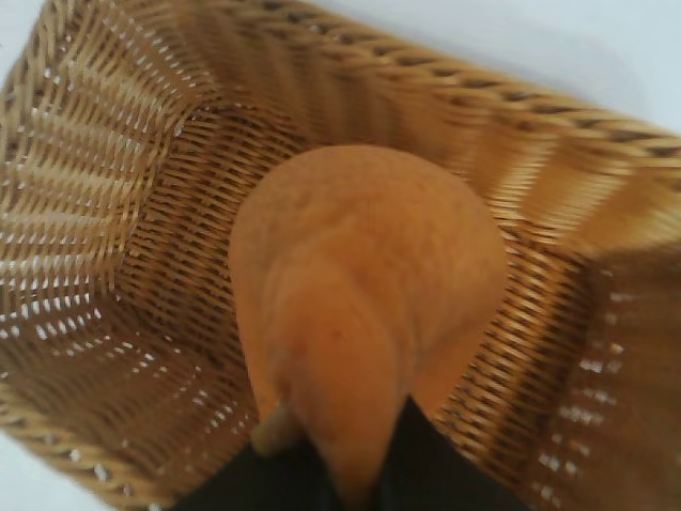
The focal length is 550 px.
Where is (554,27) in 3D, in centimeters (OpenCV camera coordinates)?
(8.1, -8.7, 20.8)

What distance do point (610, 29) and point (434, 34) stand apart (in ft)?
0.214

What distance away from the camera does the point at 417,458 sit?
3.07 inches

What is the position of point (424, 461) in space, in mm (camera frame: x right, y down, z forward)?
(12, 29, 77)

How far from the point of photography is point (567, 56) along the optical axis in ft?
0.680

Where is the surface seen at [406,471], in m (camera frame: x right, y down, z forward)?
(0.009, 0.029, 0.074)

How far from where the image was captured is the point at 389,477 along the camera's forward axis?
73 mm

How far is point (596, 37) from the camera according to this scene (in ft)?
0.675

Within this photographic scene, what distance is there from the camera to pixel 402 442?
8.2 centimetres

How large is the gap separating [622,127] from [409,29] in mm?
97

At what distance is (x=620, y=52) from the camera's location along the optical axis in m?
0.204

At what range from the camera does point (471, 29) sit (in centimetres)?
21.4

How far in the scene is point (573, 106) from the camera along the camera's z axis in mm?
160

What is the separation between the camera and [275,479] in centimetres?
7.1
